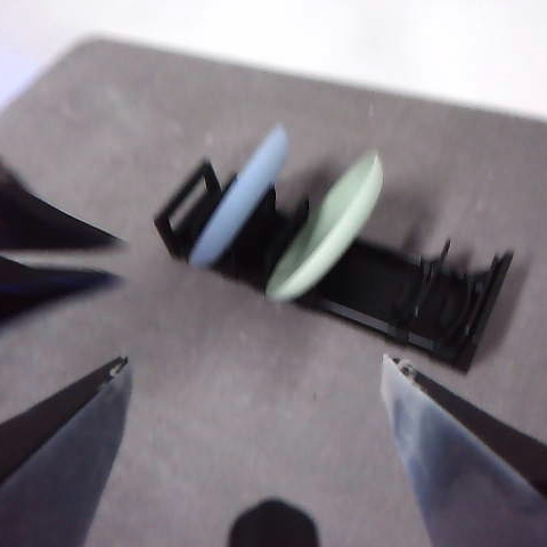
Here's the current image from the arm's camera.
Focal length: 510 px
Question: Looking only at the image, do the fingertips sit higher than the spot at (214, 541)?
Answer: yes

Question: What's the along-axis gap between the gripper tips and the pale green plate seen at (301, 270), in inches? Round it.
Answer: 14 inches

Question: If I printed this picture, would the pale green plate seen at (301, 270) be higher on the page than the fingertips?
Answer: yes

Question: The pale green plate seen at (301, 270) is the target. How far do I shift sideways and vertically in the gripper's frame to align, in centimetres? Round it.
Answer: right 3 centimetres / down 11 centimetres

